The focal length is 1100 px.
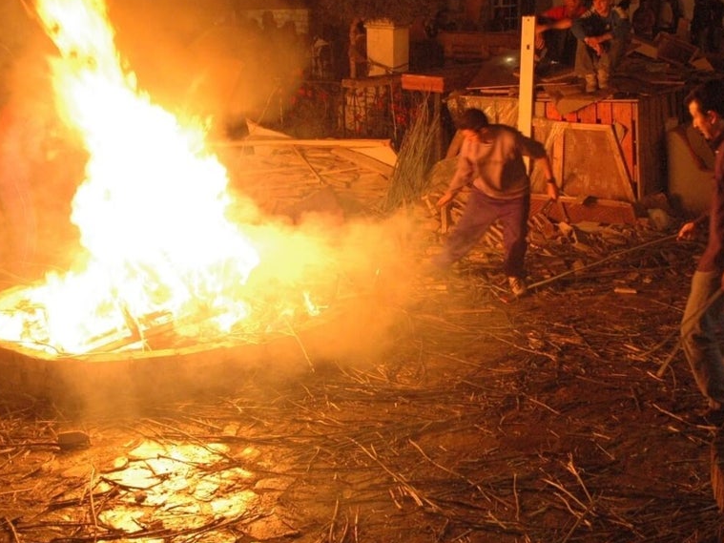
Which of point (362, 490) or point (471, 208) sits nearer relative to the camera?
point (362, 490)

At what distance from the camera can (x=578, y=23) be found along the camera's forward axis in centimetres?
1266

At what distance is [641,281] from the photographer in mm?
10178

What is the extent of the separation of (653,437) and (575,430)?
495 mm

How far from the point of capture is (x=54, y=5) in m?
11.2

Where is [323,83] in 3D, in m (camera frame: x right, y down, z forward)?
(-0.60, -2.96, 17.31)

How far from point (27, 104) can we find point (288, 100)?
24.9 feet

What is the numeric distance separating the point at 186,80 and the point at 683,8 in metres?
18.4

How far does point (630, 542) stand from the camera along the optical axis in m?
5.43

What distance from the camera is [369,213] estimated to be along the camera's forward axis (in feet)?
42.7

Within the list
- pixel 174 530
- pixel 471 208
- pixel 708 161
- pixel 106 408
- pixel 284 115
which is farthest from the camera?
pixel 284 115

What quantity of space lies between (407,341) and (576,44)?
6.75m

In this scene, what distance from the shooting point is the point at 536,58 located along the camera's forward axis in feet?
42.2

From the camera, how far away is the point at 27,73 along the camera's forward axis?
16406 millimetres

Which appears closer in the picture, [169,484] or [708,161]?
[169,484]

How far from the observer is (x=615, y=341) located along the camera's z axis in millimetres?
8598

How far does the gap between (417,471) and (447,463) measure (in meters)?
0.21

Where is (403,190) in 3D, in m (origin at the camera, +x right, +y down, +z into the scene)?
(0.51, -0.98, 13.21)

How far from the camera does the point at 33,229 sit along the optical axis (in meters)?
11.4

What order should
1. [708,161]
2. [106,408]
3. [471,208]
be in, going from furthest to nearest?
[708,161] > [471,208] > [106,408]

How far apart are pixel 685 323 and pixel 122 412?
3.77 metres

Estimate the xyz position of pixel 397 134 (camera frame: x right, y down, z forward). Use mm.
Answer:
(492, -1914, 15246)

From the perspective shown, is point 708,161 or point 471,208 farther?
point 708,161
